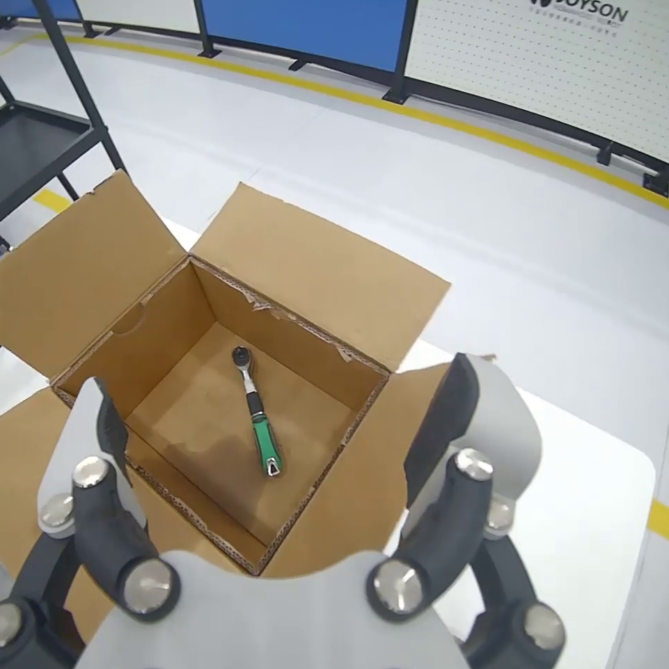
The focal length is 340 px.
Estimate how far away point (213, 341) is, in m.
0.551
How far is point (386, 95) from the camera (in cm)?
204.6
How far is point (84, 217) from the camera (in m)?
0.363
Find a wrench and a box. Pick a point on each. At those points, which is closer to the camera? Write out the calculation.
Wrench: pixel (255, 408), depth ≈ 47.9 cm
Box: pixel (300, 253), depth ≈ 40.8 cm
Depths: 40.8 < 47.9
Closer to the camera: box
